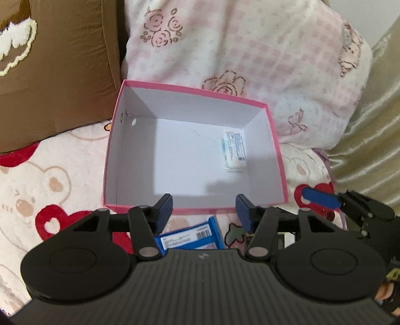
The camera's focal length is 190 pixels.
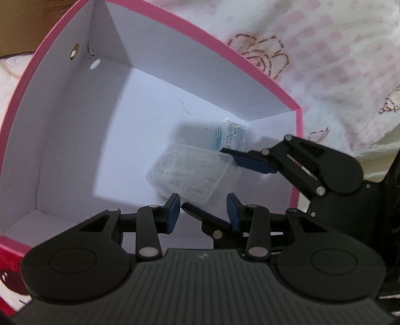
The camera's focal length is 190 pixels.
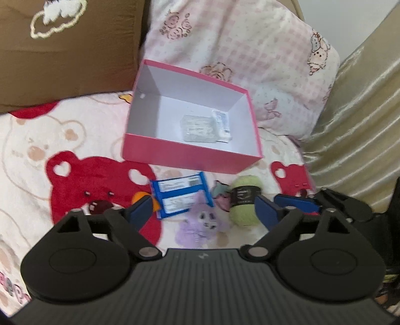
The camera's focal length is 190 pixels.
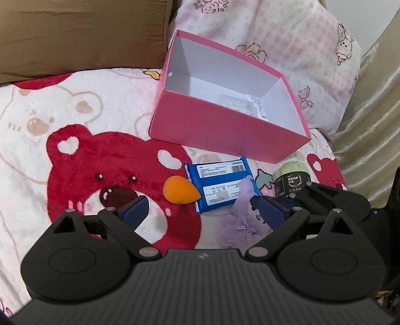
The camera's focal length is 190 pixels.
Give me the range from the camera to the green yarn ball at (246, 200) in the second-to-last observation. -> 0.394 m
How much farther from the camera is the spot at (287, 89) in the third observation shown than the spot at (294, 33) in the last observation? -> 0.159 m
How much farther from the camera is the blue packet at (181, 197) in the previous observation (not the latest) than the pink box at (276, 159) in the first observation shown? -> 0.051 m
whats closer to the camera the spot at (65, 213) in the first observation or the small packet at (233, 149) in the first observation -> the spot at (65, 213) in the first observation
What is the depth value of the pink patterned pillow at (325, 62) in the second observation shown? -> 0.192 m
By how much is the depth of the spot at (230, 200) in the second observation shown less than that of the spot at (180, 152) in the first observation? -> 0.266 m
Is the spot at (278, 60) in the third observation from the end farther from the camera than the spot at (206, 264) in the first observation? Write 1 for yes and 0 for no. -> 1
